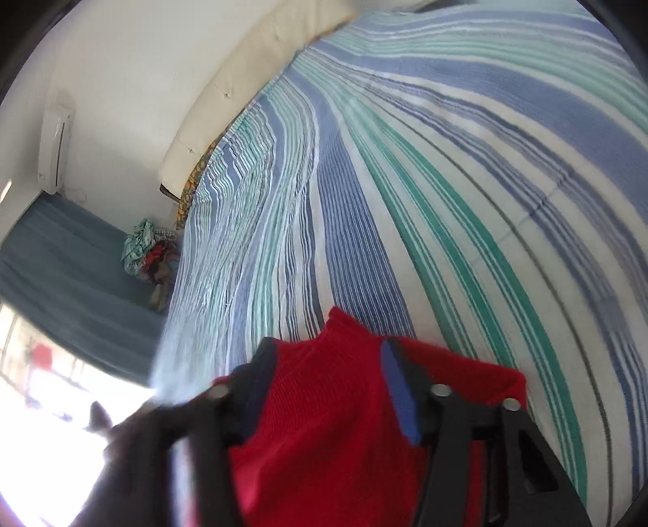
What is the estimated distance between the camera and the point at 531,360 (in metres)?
0.07

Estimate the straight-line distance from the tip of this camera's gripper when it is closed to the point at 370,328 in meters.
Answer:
0.03

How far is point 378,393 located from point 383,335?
0.105 ft

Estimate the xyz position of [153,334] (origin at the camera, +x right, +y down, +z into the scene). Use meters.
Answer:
(-1.355, 0.432, 1.590)

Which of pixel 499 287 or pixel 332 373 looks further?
pixel 332 373

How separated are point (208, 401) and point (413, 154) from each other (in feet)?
0.68

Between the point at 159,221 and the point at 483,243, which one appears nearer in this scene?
the point at 483,243

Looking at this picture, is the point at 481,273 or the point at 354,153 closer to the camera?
the point at 481,273

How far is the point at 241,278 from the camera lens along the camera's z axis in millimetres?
378

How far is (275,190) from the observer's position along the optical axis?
49.3cm

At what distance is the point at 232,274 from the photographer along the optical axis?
43.3cm

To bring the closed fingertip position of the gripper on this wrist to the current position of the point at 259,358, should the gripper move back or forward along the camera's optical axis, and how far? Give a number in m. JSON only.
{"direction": "back", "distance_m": 0.035}

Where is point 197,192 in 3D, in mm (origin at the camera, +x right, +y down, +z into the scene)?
(-783, -525, 1311)

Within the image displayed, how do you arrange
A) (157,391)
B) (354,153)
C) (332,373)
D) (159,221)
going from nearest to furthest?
(332,373), (354,153), (157,391), (159,221)

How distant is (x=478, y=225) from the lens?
11.6cm

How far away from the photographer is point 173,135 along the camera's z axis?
1.26 meters

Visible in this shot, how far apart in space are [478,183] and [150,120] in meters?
1.95

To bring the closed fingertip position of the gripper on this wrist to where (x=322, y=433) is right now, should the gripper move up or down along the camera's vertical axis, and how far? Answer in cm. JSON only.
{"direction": "down", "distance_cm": 5.2}

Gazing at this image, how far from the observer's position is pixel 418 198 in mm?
154

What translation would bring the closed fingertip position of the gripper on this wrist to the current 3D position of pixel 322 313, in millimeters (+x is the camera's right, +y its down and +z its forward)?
(-4, -11, 53)

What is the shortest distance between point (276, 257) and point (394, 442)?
23.8 cm

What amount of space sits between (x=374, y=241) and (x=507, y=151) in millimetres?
113

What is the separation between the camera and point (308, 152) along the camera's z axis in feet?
1.40

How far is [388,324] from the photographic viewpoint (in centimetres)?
13.7

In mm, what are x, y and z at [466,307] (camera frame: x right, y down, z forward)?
(67, 14, 106)

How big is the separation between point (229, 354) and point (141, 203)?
6.993 ft

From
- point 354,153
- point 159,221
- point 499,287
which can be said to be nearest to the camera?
point 499,287
